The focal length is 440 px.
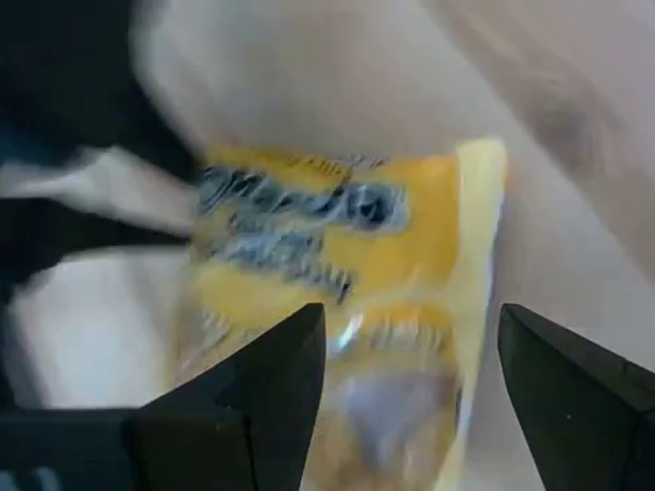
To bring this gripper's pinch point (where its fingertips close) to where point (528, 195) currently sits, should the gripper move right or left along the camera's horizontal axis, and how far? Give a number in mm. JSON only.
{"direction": "right", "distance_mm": 36}

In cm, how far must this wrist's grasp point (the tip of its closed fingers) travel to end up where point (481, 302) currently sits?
2.9

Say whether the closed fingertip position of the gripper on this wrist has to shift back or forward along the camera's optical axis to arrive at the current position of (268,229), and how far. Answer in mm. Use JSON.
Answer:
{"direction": "forward", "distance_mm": 51}

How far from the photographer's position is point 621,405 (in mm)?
57

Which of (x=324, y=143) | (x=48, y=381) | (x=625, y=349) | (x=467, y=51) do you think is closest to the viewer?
(x=625, y=349)

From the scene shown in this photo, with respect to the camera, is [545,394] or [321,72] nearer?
[545,394]

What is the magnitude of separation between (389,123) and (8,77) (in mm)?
103

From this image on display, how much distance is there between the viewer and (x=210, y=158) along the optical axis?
0.181 m

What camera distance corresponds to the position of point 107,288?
25.7 cm

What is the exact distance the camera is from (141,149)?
152 mm

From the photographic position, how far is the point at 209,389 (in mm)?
64

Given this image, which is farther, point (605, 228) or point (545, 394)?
point (605, 228)

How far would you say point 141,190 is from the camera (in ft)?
0.762

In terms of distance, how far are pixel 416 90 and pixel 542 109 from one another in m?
0.041

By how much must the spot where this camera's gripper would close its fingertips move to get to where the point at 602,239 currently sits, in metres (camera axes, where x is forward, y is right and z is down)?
(0.004, 0.052, -0.021)

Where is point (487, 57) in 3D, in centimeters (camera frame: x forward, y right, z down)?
(12.8, 4.9, -5.7)

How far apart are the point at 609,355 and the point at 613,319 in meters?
0.048

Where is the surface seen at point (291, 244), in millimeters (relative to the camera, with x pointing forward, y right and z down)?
(153, -12, 0)

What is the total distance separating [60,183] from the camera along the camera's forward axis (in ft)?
0.829

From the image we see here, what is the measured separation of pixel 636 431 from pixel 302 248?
0.111 metres

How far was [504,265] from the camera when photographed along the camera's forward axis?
0.417 feet

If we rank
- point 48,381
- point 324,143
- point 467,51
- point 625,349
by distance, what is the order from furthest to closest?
point 48,381 > point 324,143 > point 467,51 > point 625,349

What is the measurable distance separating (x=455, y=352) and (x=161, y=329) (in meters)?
0.155

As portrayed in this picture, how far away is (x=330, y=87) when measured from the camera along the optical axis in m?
0.162

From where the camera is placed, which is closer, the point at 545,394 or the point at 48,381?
the point at 545,394

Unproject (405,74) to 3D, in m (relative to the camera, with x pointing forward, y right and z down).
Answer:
(0.144, 0.026, -0.057)
